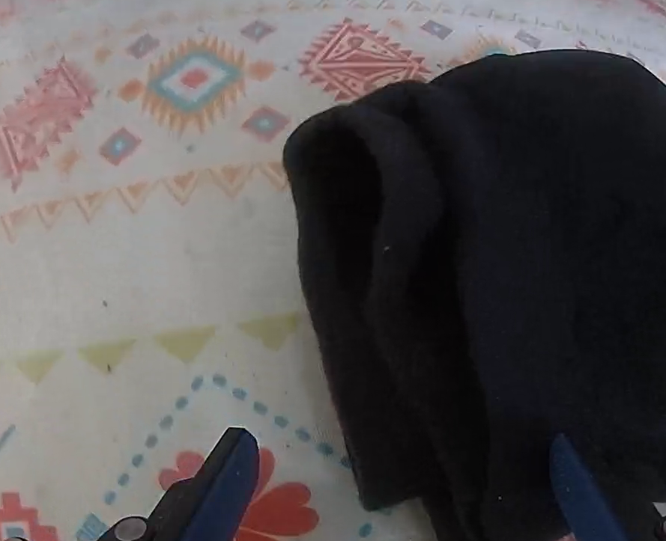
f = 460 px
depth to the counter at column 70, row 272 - 0.164m.
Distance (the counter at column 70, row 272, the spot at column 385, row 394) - 0.134m.
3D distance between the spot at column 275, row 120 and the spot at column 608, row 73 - 0.148m.
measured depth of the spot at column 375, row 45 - 0.252m.
